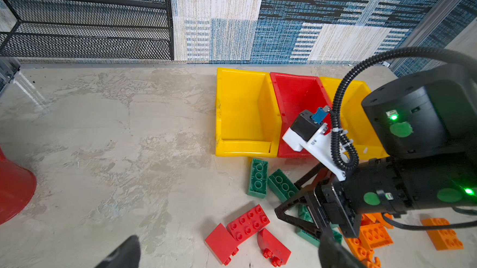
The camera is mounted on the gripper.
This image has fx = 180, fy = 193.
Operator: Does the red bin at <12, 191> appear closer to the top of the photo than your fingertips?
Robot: Yes.
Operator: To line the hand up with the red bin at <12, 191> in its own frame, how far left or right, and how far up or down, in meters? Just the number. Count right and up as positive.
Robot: (-0.308, -0.094)
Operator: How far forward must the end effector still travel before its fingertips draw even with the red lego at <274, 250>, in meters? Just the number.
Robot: 0.104
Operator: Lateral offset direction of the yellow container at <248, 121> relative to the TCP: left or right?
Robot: right
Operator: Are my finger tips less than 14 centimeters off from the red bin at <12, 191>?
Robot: No.
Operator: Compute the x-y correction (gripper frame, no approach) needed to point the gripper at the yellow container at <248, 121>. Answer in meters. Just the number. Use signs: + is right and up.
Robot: (0.052, -0.071)
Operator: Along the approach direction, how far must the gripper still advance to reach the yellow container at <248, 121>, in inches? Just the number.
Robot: 13.2
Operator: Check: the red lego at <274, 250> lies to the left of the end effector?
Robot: No.
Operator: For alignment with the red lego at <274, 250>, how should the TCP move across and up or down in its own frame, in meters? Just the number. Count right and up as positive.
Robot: (0.068, -0.165)
